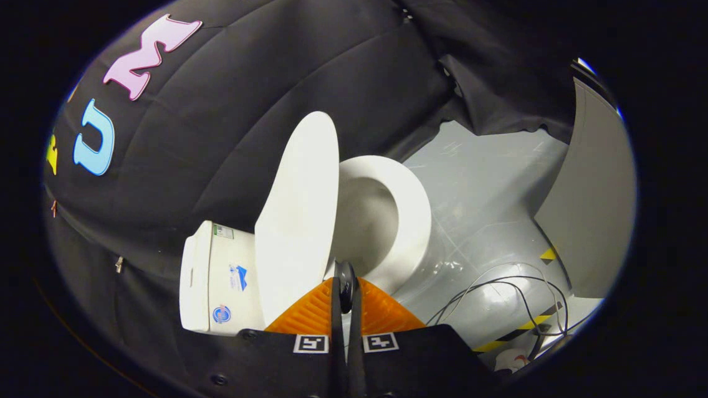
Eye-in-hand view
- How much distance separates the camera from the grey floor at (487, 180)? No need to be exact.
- 68 centimeters
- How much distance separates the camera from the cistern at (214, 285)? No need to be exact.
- 37 centimeters
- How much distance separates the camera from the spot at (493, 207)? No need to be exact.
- 62 centimeters
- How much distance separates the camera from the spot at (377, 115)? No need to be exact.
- 77 centimeters
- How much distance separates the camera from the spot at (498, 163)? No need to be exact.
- 69 centimeters
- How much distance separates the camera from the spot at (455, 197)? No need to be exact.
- 72 centimeters
